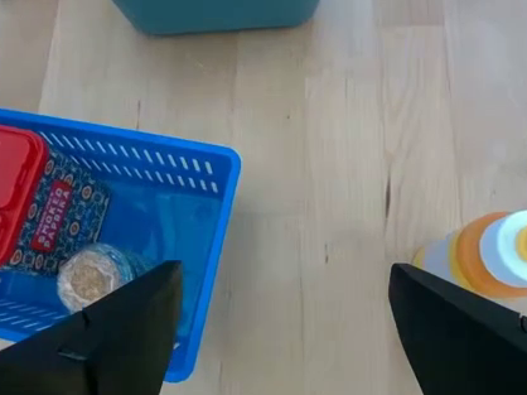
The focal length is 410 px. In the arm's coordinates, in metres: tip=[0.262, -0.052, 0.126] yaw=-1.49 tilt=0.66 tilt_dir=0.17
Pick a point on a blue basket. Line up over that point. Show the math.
Blue basket: at (172, 174)
Going straight down, the gripper lands at: (281, 310)
Gap right in the picture ≈ -0.062 m
Gap up in the picture ≈ 0.076 m
Picture right, in the arm's axes = (cos(yaw), sin(yaw)) = (cos(-1.49), sin(-1.49)) = (0.081, -0.997)
Picture up, in the arm's axes = (-sin(yaw), cos(yaw)) = (0.997, 0.081)
Move = gap right × picture right + gap up × picture up = -0.062 × (0.081, -0.997) + 0.076 × (0.997, 0.081) = (0.071, 0.068) m
Goal = tip + move = (0.262, -0.052) + (0.071, 0.068) = (0.333, 0.016) m
Distance to move = √(0.071² + 0.068²) = 0.098 m
Lined up to begin with (within 0.02 m)? 0.098 ≥ 0.02, so no
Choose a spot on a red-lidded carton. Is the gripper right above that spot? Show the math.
Red-lidded carton: at (11, 212)
Going straight down, the gripper lands at: (281, 310)
Gap right in the picture ≈ -0.120 m
Gap up in the picture ≈ 0.038 m
Picture right, in the arm's axes = (cos(yaw), sin(yaw)) = (cos(-1.49), sin(-1.49)) = (0.081, -0.997)
Picture up, in the arm's axes = (-sin(yaw), cos(yaw)) = (0.997, 0.081)
Move = gap right × picture right + gap up × picture up = -0.120 × (0.081, -0.997) + 0.038 × (0.997, 0.081) = (0.028, 0.123) m
Goal = tip + move = (0.262, -0.052) + (0.028, 0.123) = (0.290, 0.071) m
Distance to move = √(0.028² + 0.123²) = 0.126 m
Lined up (within 0.02 m)? 0.126 ≥ 0.02, so no
